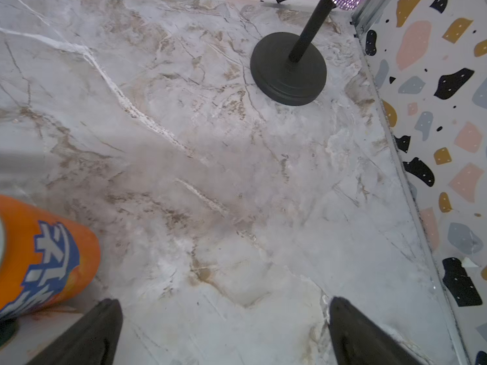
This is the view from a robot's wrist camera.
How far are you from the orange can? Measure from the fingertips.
approximately 107 millimetres

